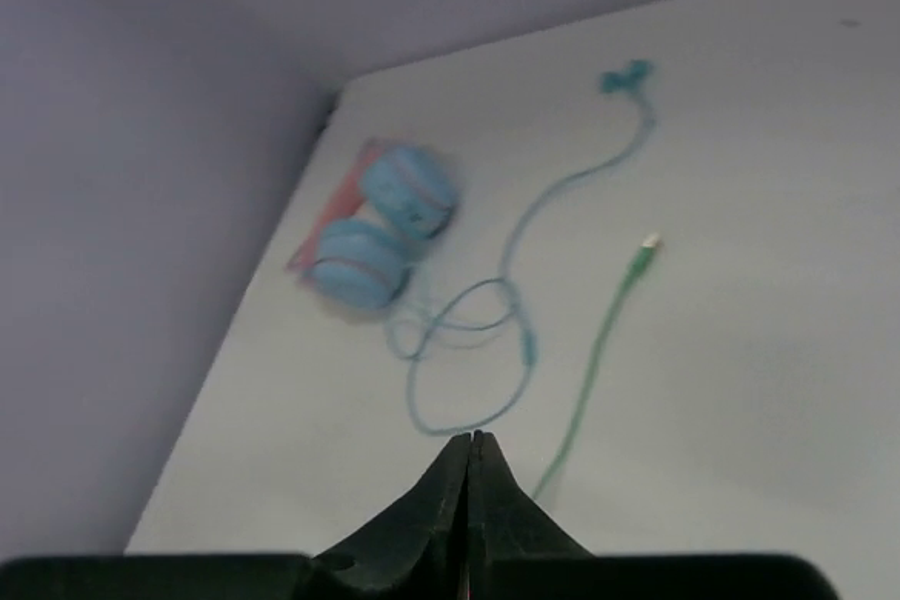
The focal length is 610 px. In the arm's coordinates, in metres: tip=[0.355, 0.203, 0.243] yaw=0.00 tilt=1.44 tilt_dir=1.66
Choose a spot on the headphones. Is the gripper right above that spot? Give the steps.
Headphones: at (357, 259)
Going straight down, the gripper lands at: (734, 586)
Error right in the picture ≈ -0.227 m
Error up in the picture ≈ 0.271 m
Picture right, in the arm's axes = (cos(yaw), sin(yaw)) = (cos(0.00), sin(0.00)) = (1.000, 0.000)
Picture up, in the arm's axes = (-sin(yaw), cos(yaw)) = (0.000, 1.000)
Move = error right · picture right + error up · picture up = -0.227 · (1.000, 0.000) + 0.271 · (0.000, 1.000) = (-0.227, 0.271) m
New position = tip + move = (0.355, 0.203) + (-0.227, 0.271) = (0.128, 0.474) m
Distance to move = √((-0.227)² + 0.271²) = 0.354 m
Lined up (within 0.02 m)? 0.354 ≥ 0.02, so no
